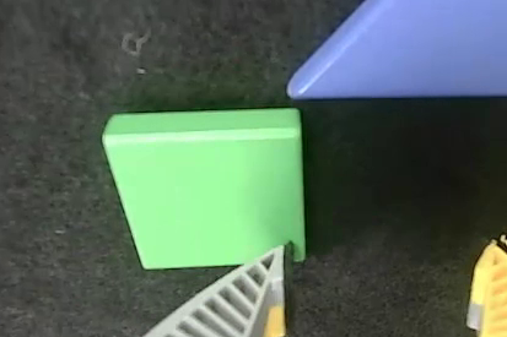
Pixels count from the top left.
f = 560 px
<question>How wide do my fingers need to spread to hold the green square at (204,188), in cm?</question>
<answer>About 3.6 cm across.</answer>
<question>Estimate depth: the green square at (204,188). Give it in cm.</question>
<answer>I'd estimate 10.8 cm.</answer>
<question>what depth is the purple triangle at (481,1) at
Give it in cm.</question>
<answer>Close to 8.7 cm.</answer>
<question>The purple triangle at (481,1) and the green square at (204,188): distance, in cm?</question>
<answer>Close to 6.0 cm.</answer>
